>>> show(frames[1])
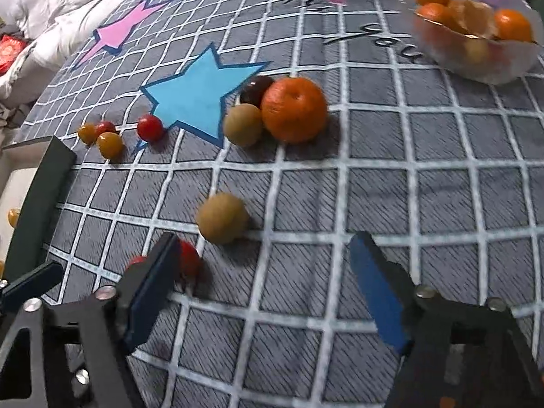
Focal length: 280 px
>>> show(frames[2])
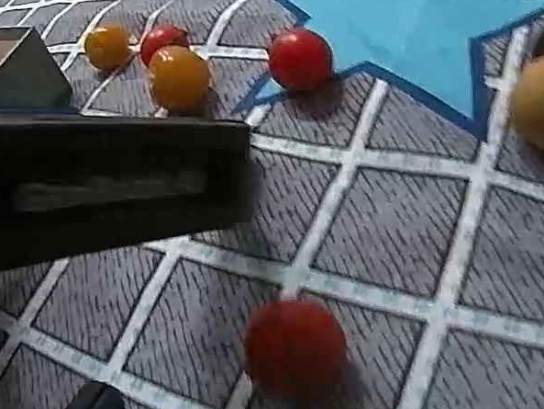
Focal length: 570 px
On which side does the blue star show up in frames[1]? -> Left.
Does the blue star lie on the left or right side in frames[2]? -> Right.
